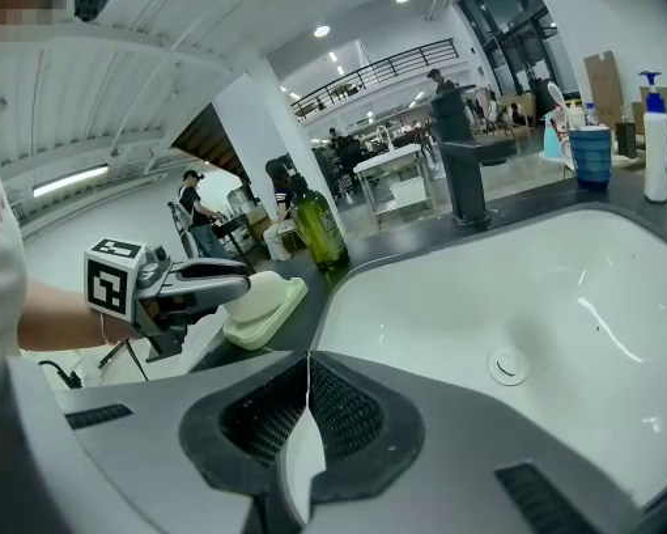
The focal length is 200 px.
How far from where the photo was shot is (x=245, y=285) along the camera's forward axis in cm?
21.7

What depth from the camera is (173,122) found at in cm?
205.2

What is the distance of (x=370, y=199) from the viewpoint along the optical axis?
217.7cm

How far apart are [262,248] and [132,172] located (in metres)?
3.57

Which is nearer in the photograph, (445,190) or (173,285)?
(173,285)

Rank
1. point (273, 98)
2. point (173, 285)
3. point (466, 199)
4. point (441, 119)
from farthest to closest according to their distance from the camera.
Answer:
point (273, 98) → point (466, 199) → point (441, 119) → point (173, 285)

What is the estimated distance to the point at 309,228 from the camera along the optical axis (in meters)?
0.29

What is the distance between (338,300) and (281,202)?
1.96 m

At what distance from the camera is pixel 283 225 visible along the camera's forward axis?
7.130 feet

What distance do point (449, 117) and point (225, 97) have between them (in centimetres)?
350.5

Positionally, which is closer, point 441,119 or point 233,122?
point 441,119

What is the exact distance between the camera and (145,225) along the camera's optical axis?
10.190ft

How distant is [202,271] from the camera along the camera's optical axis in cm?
23.2

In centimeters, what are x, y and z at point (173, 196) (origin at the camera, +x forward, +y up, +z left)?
(376.7, 171.8, 395.5)

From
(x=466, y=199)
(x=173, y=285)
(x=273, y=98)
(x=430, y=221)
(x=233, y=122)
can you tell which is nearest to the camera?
(x=173, y=285)

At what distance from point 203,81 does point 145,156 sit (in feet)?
6.96

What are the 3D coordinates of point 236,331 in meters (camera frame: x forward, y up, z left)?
(0.232, -0.087, 0.125)

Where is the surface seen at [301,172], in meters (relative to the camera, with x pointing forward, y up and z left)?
(2.266, 1.184, 0.382)

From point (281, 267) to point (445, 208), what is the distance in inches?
91.85

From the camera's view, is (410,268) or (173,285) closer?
(173,285)

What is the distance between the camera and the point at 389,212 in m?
2.70

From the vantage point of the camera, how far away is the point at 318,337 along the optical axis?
0.21m

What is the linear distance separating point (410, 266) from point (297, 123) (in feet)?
8.66
